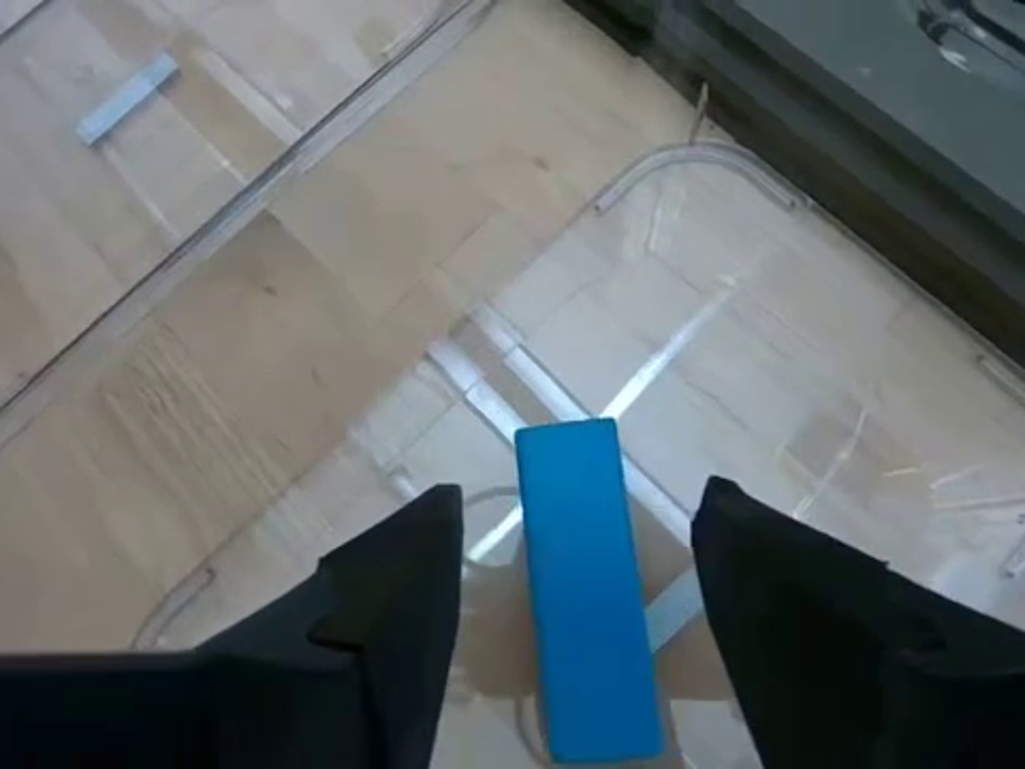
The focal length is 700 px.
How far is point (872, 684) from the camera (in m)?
0.062
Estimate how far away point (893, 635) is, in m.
0.061
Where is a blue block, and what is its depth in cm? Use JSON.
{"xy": [594, 654], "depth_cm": 14.4}
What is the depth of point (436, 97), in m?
0.216
